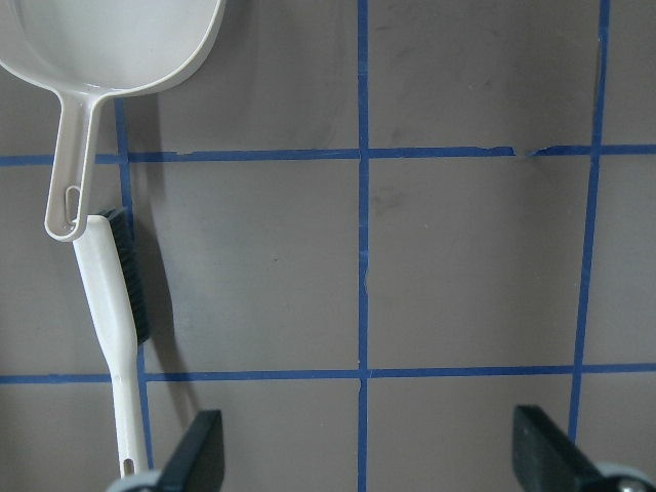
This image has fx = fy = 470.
Prompt: How far ahead of the fingertips, along the approach axis, is the white brush handle seen at <98, 263> in millimeters? Answer in JSON.
Response: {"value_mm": 287}

Prompt: I want to point straight at the white brush handle seen at <98, 263>. In my camera view, up or down? Answer in JSON.
Response: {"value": "up"}

Prompt: How far to the side of the end effector does the white brush handle seen at <98, 263> lie in millimeters? Answer in JSON. Count left as positive.
Response: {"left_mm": 230}

